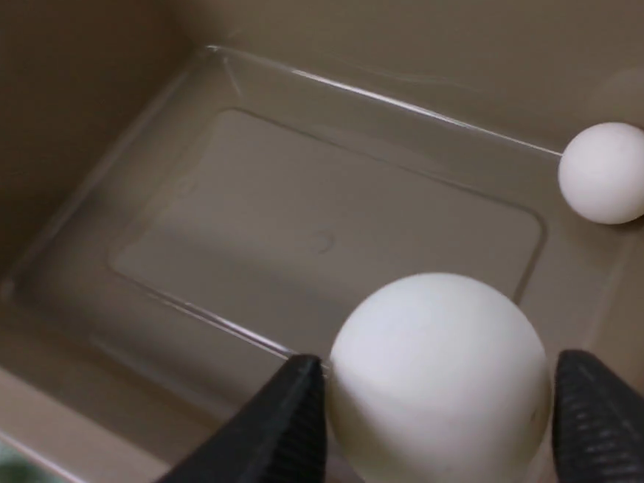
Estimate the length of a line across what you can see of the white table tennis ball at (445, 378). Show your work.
Real span ≈ 3.5 cm
Edge pixels: (330, 378), (549, 378)
Span in pixels = 549 - 330 = 219 px
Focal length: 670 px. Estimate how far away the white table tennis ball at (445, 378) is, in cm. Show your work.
Depth = focal length · real span / span in pixels = 670 · 3.5 / 219 = 10.7 cm
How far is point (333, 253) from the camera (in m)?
0.278
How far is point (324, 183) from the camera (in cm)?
29.7
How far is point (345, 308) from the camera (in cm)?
26.4
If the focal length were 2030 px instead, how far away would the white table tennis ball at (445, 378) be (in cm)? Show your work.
Depth = focal length · real span / span in pixels = 2030 · 3.5 / 219 = 32.4 cm
